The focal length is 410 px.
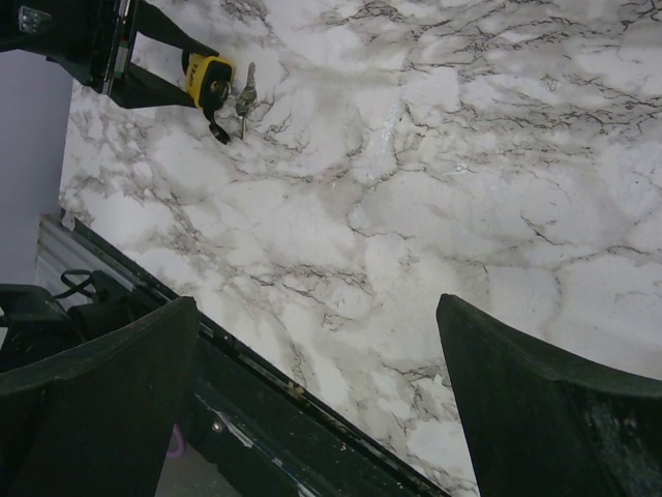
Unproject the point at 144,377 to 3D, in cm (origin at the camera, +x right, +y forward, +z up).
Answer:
(-4.8, 10.3, -3.2)

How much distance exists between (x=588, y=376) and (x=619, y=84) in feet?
0.699

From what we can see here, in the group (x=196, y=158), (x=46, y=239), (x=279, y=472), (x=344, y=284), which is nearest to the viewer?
(x=344, y=284)

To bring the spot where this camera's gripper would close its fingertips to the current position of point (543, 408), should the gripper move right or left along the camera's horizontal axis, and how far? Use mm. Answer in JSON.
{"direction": "right", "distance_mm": 46}

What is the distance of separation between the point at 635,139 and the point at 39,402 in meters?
0.271

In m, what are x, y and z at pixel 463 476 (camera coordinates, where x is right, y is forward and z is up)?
(0.090, 0.277, -0.156)

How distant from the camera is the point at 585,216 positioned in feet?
0.754

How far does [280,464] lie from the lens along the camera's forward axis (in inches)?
14.69

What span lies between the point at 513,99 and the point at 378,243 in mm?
131

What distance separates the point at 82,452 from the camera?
77mm

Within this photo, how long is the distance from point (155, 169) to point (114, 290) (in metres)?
0.172

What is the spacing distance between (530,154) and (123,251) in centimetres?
47.6

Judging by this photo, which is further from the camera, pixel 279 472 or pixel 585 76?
pixel 279 472

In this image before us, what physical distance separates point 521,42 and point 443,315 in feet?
0.644

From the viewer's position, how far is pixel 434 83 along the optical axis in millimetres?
276

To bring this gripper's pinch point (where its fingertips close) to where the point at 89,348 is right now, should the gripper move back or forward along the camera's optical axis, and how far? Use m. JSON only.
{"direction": "back", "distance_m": 0.055}

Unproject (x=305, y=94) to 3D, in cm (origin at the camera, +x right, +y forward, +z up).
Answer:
(-2.3, 33.9, 13.0)

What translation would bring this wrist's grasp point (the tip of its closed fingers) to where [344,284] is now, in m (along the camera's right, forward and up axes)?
(0.015, 0.176, -0.007)

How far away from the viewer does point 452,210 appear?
27.4cm

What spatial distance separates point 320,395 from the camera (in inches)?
13.60

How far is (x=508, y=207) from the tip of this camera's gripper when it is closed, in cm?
16.2

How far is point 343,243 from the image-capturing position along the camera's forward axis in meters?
0.324

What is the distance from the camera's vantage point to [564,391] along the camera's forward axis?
7.0cm

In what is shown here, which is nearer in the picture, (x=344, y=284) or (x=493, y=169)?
(x=493, y=169)

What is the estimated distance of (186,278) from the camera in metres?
0.443

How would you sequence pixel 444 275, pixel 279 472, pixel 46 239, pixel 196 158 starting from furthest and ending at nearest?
pixel 46 239
pixel 196 158
pixel 279 472
pixel 444 275

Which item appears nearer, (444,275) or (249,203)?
(444,275)
